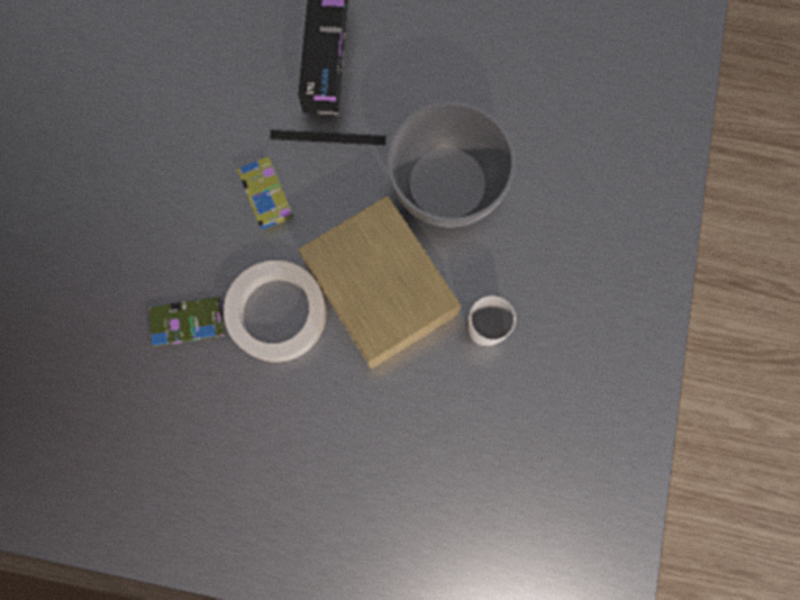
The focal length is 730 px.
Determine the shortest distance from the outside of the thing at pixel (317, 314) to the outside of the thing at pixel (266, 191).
About 4.5 cm.
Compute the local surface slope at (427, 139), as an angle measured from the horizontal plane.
About 62°.
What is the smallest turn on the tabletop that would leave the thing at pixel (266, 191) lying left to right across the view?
About 67°.
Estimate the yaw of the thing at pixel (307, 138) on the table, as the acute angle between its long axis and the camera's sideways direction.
About 3°.
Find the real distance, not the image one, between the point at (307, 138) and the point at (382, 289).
About 21.7 cm.
